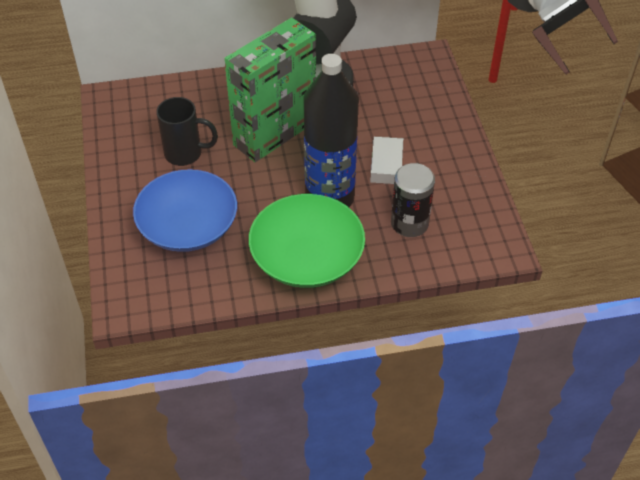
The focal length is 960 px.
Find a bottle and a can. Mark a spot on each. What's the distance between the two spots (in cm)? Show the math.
Bottle: pixel (331, 133), depth ≈ 152.6 cm
Can: pixel (412, 200), depth ≈ 156.9 cm
Difference in the image plane ≈ 16.8 cm
Depth difference = 156.9 − 152.6 = 4.3 cm
Total distance = √(difference in the image plane² + depth difference²) = √(16.8² + 4.3²) = 17.3 cm
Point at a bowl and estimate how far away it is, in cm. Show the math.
Location: (185, 210)
Edge pixels: (134, 211), (235, 211)
Size in the image = 235 − 134 = 101 px
Actual size ≈ 17.1 cm
Depth = focal length × actual size / size in the image = 960 × 17.1 / 101 = 162.5 cm
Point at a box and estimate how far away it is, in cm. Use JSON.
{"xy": [270, 87], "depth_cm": 165.5}
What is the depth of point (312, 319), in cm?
250.2
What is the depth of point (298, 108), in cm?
175.4
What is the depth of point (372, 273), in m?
1.601
